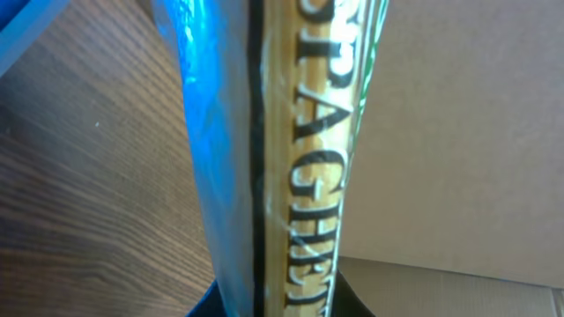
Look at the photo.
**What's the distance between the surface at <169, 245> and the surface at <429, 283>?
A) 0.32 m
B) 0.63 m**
B)

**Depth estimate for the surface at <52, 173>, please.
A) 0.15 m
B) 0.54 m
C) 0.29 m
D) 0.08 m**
A)

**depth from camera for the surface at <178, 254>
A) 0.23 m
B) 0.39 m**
A)

